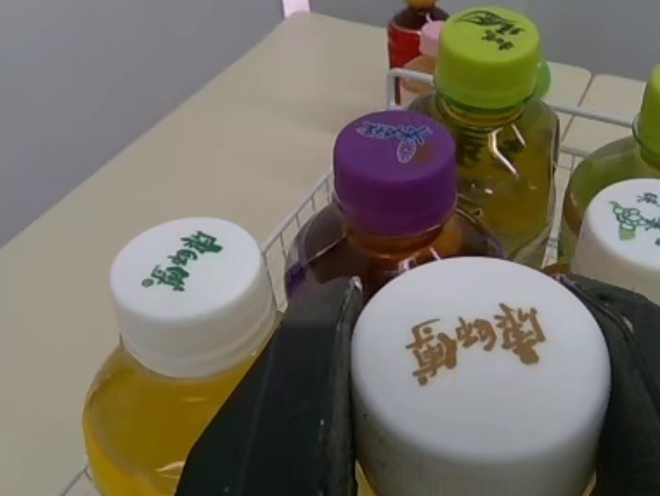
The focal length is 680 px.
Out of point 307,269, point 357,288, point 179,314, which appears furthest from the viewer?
point 307,269

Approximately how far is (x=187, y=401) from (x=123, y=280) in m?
0.030

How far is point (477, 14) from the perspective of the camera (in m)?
0.218

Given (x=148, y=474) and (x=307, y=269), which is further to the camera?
(x=307, y=269)

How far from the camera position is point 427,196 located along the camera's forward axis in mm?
166

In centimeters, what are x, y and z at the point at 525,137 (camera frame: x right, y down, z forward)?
(6.7, -3.7, 22.7)

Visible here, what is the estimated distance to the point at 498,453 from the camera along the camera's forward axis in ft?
0.226

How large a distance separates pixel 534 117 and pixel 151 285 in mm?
147

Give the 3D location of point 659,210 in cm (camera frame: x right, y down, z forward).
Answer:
(7.4, -0.8, 14.7)

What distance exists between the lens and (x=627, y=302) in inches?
3.15

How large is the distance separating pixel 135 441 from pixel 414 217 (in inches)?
3.21

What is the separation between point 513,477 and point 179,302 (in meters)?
0.084

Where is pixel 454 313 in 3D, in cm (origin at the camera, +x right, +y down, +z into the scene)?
(1.5, 0.8, 8.1)

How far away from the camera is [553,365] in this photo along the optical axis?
7.4 centimetres

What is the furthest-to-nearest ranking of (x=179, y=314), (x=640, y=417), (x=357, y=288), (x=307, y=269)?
(x=307, y=269) > (x=179, y=314) > (x=357, y=288) > (x=640, y=417)

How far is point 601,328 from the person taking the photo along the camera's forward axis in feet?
0.263

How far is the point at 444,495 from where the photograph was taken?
0.073m

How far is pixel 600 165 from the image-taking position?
21.7cm

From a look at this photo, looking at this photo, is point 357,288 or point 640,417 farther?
point 357,288

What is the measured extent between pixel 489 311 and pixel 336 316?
0.060 ft

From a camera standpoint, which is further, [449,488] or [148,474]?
[148,474]

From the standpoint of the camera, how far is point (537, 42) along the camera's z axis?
8.07 inches

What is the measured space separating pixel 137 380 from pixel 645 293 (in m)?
0.112
